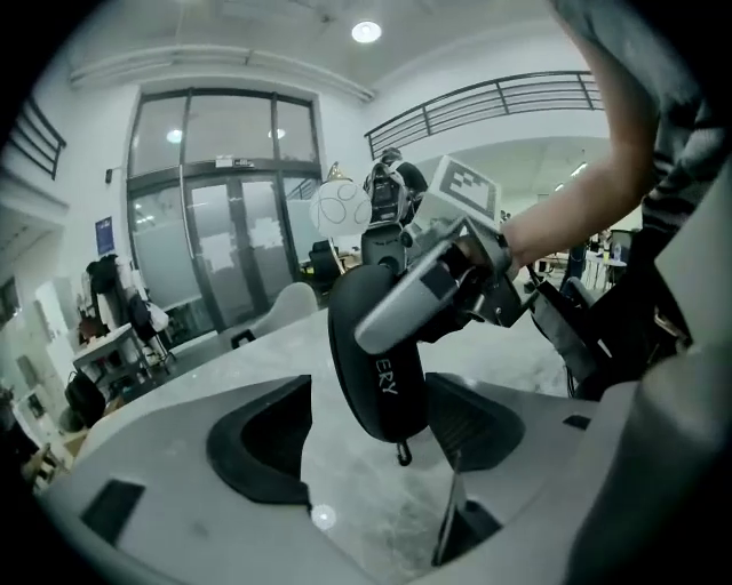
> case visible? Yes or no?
Yes.
